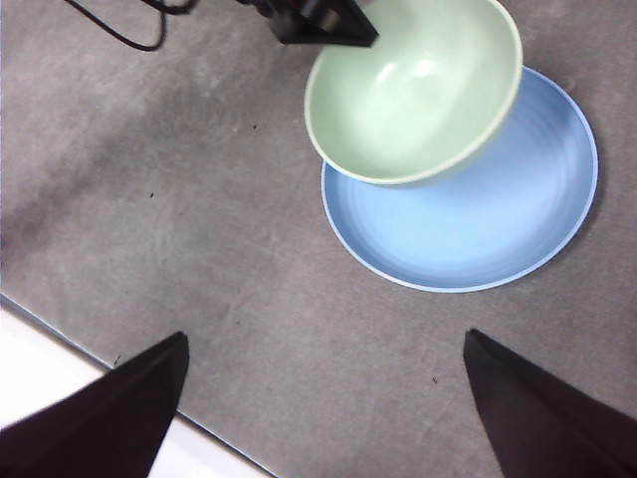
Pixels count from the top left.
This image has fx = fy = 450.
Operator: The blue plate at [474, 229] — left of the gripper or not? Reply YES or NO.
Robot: NO
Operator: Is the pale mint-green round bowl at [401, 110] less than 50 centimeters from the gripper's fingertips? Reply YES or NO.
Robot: YES
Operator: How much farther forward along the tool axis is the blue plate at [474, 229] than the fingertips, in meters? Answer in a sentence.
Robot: The approach-axis offset between the TCP and the blue plate at [474, 229] is 0.213 meters.
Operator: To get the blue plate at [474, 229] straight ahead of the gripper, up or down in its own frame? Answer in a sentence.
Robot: In the gripper frame, the vertical direction toward the blue plate at [474, 229] is down.
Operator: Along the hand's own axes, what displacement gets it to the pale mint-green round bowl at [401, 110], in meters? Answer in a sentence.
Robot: In the gripper frame, the offset from the fingertips to the pale mint-green round bowl at [401, 110] is 0.056 meters right, 0.039 meters up and 0.247 meters forward.
